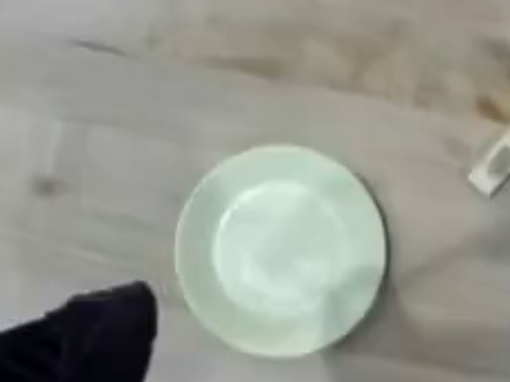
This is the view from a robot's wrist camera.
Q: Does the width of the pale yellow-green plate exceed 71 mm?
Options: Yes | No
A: Yes
